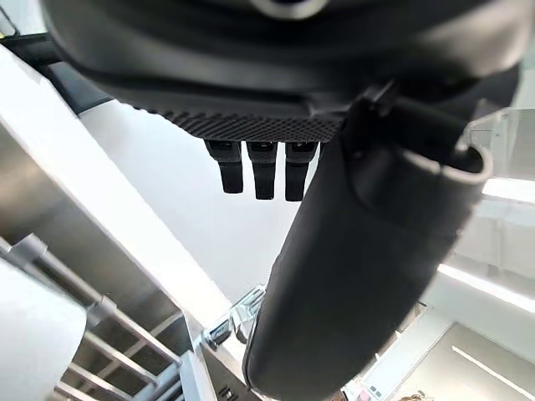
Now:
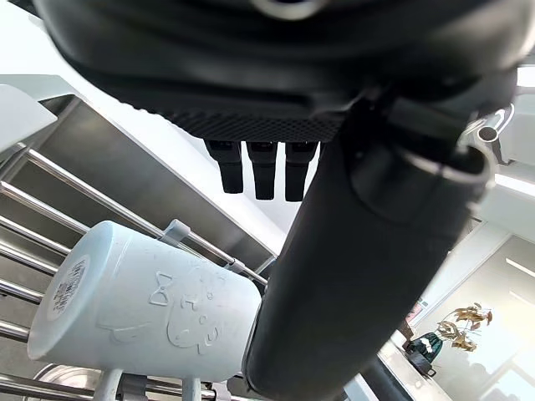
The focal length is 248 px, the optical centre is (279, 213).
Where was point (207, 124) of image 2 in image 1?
on the gripper
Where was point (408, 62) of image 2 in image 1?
on the gripper
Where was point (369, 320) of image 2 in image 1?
on the gripper
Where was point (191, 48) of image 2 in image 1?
on the gripper
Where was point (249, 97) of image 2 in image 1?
on the gripper
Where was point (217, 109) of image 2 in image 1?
on the gripper
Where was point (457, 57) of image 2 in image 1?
on the gripper
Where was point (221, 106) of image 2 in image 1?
on the gripper
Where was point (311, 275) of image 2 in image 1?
on the gripper
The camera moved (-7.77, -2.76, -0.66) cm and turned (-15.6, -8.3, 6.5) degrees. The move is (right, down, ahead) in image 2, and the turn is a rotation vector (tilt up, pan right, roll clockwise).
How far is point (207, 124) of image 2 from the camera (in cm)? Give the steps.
Same point in image 1: it moves with the camera, so can't triangulate
Depth by eye ~ 7.7 cm
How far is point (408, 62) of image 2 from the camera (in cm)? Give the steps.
Same point in image 1: it moves with the camera, so can't triangulate
Depth by eye ~ 4.2 cm
